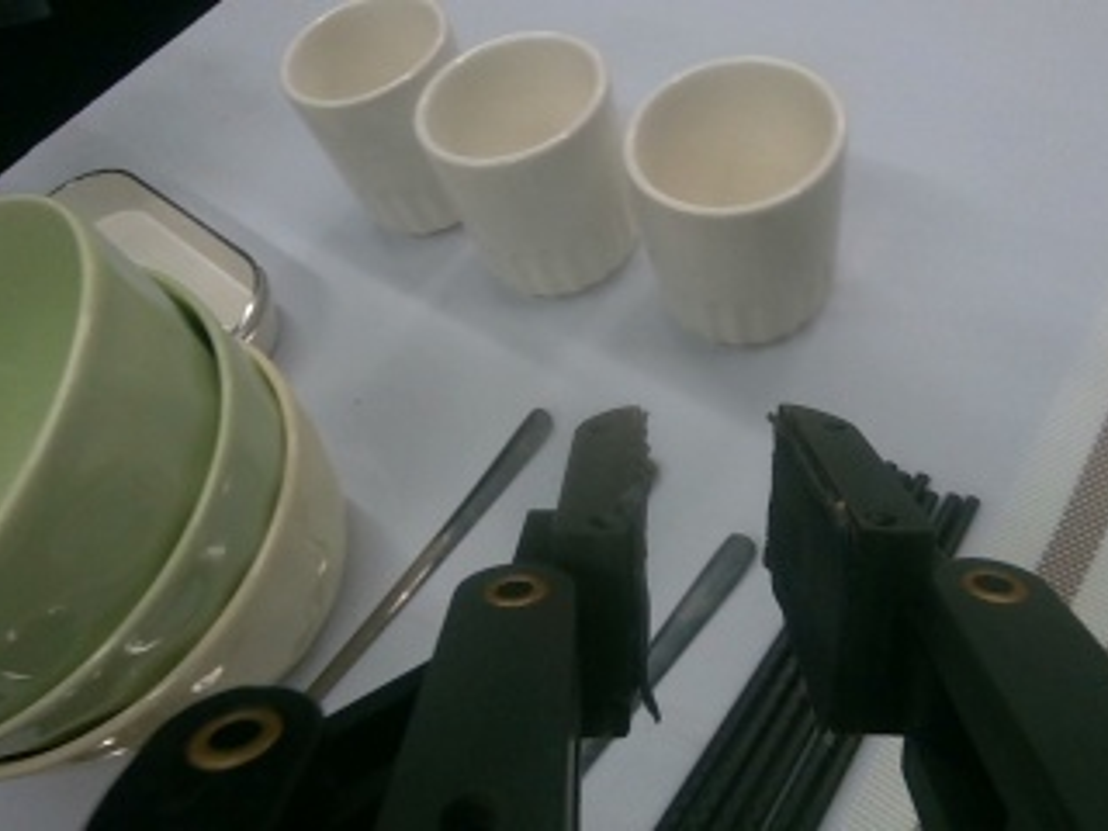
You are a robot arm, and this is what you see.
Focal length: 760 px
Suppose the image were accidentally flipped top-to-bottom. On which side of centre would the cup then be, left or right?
right
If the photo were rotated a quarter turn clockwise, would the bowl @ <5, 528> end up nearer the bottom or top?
top
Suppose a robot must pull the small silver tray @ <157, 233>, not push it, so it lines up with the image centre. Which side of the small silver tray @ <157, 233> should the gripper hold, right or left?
right
